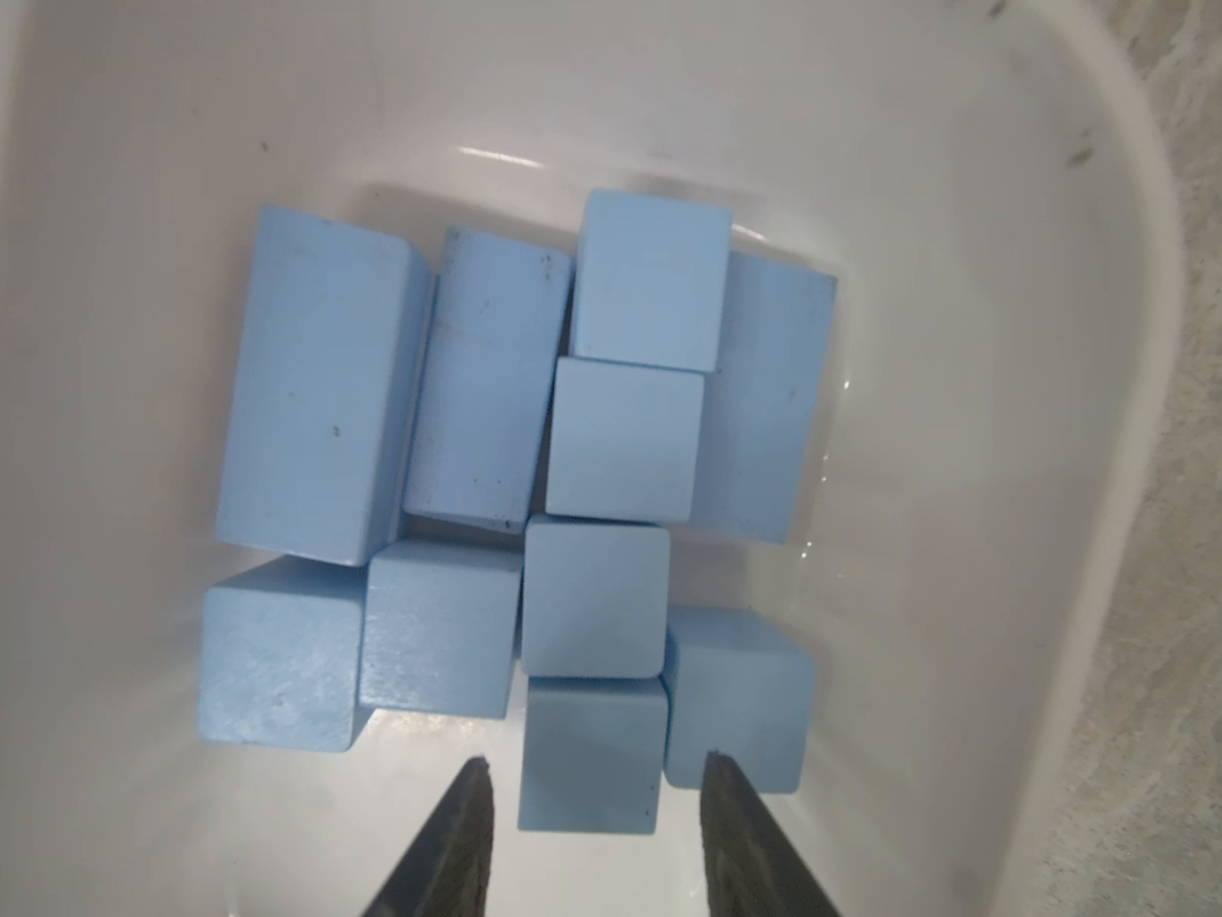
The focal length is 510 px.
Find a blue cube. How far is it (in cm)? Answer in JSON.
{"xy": [587, 754], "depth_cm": 10.8}
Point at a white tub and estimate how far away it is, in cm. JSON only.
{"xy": [124, 119], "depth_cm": 7.5}
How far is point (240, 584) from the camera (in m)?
0.103
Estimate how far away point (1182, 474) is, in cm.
15.3
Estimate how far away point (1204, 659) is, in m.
0.159
